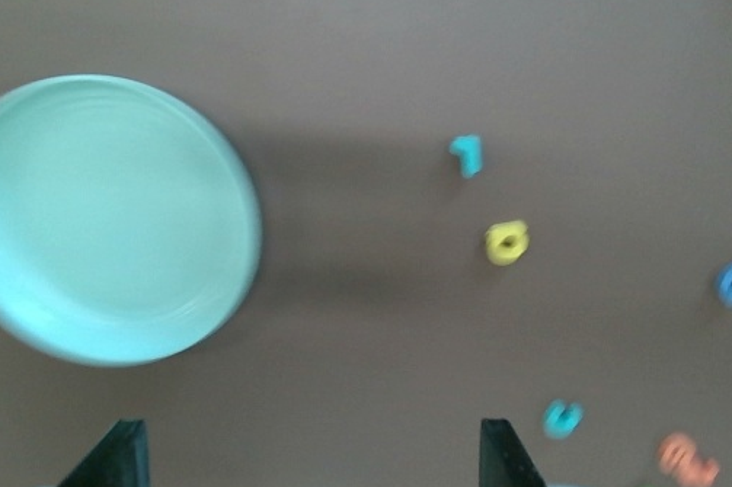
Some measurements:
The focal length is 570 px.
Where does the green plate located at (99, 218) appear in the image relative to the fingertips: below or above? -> Above
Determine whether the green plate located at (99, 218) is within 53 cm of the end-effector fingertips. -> Yes
